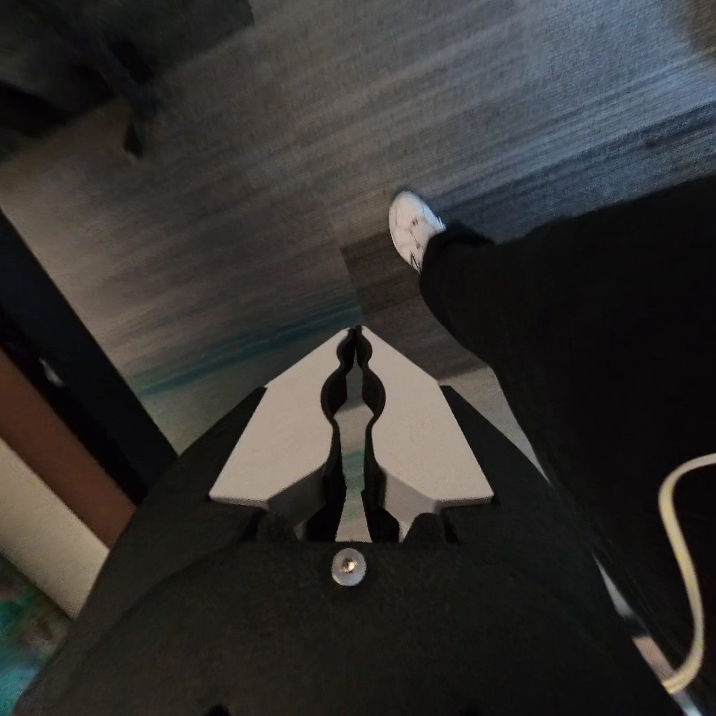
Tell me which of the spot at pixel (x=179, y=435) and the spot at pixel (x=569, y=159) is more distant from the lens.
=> The spot at pixel (x=179, y=435)
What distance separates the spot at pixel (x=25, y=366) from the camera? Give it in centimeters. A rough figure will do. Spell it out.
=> Twenty-three centimetres
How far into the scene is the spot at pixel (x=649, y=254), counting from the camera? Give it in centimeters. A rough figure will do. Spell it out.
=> Seventeen centimetres
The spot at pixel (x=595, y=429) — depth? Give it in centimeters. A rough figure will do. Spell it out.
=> Nineteen centimetres
